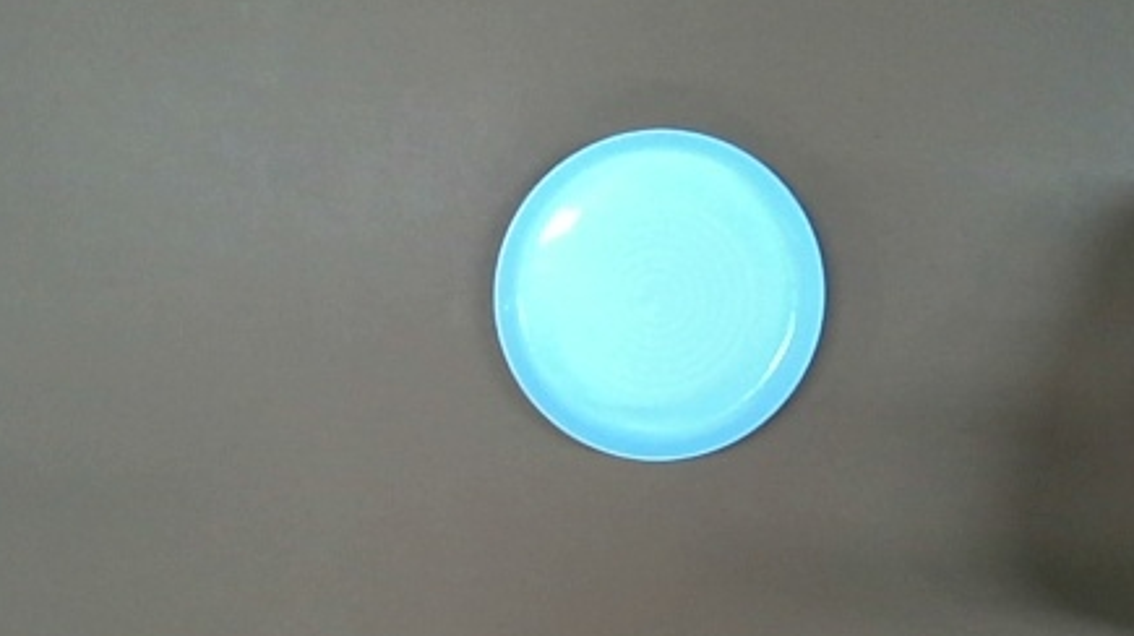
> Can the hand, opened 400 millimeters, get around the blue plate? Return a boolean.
True
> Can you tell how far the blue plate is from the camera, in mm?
It's about 581 millimeters away.
